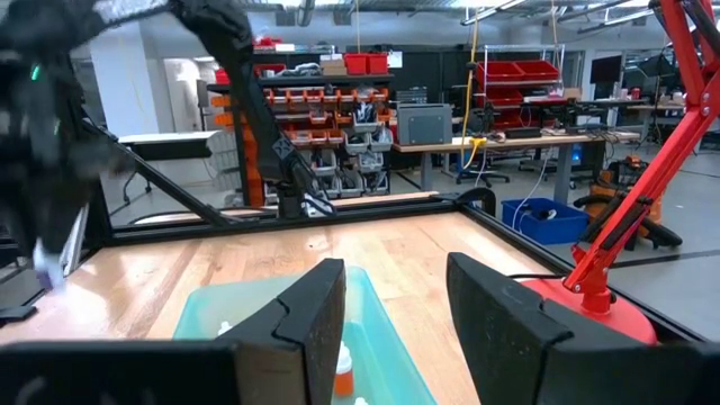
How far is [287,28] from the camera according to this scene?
4.459 m

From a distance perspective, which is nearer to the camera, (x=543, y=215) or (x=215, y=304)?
(x=215, y=304)

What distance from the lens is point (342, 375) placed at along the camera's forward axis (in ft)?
1.024

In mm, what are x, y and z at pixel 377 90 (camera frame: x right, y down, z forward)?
(93, -666, 2138)

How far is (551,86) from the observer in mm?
3858

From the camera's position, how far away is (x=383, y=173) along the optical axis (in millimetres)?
2326

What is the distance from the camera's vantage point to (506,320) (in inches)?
2.76

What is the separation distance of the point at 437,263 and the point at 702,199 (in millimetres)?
3607

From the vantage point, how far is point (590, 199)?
246.9cm

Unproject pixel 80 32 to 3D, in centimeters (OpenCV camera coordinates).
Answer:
(-30.8, -18.8, 39.3)

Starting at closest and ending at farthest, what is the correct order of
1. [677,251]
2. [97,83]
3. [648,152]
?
[677,251], [648,152], [97,83]

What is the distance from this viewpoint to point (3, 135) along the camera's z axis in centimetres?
31.6

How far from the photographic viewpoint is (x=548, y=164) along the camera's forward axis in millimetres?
3765

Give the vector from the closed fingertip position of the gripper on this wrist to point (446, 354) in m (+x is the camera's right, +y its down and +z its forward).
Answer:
(0.072, 0.130, 0.246)

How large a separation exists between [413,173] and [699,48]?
3.328m

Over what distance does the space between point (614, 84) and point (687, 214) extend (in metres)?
1.715

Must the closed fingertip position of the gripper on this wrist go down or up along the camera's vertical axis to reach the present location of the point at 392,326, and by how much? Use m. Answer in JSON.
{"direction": "down", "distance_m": 0.085}

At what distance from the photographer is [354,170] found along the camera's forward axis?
2.337 metres

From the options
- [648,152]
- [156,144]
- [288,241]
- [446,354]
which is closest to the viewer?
[446,354]

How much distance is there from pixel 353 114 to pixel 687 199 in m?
2.896

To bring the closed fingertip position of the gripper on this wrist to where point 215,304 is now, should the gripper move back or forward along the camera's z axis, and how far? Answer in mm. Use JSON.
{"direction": "forward", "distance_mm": 266}

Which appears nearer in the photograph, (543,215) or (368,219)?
(368,219)

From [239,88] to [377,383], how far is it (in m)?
0.513

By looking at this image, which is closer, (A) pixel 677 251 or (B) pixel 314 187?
(B) pixel 314 187

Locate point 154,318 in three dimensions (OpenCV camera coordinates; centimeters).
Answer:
(-25.5, 14.2, 44.4)

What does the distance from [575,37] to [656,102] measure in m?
1.377

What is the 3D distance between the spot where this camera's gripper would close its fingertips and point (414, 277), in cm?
42.1
